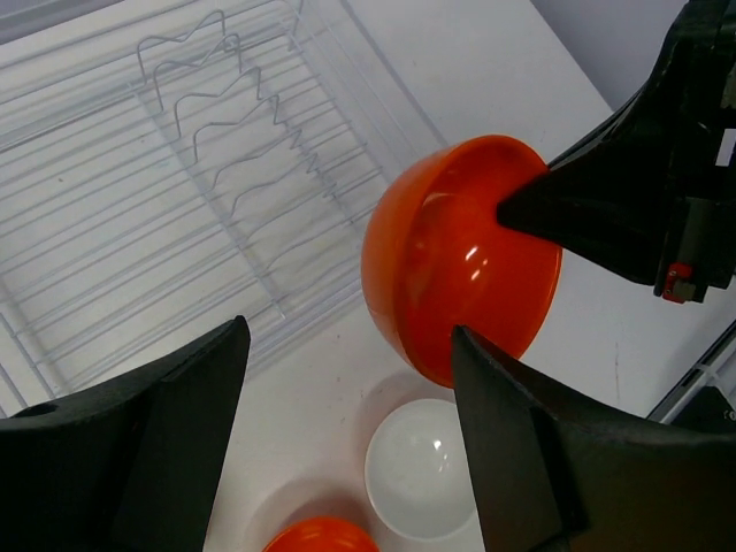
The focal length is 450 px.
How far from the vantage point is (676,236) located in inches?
6.46

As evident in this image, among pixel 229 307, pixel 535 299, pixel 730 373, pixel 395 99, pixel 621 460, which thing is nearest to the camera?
pixel 621 460

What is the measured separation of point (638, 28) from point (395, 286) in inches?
23.23

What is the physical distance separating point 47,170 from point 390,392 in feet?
1.27

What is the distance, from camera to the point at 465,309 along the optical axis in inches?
9.52

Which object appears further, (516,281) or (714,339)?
(714,339)

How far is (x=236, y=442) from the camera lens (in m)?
0.41

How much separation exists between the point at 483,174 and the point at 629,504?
18.0cm

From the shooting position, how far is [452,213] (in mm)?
232

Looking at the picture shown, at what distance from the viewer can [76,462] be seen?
2.49 inches

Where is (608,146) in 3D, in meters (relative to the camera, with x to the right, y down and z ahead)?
(0.094, -0.051, 0.173)

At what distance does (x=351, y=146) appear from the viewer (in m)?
0.49

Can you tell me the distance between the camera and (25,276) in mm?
391

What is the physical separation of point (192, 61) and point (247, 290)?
0.25 meters

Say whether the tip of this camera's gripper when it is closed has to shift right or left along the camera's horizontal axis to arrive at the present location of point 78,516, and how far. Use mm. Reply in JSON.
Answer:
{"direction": "left", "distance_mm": 37}

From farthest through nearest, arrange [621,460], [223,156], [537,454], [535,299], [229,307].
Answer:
[223,156] > [229,307] > [535,299] > [537,454] > [621,460]

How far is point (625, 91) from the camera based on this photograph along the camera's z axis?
602 mm

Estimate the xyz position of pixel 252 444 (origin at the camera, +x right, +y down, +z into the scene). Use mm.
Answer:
(-104, 151, 408)

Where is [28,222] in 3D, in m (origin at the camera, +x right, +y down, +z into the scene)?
(-0.303, -0.051, 0.399)

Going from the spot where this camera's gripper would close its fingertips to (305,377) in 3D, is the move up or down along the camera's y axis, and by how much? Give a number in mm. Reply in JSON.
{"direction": "down", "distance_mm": 77}

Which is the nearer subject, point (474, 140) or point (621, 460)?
point (621, 460)

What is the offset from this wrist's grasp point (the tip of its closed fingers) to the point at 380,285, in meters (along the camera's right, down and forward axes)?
(0.011, -0.015, 0.028)

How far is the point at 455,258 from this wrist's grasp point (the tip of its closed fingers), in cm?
11.1

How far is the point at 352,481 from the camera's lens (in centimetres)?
42.2

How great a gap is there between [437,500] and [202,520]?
14.03 inches

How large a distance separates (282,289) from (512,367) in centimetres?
36.0
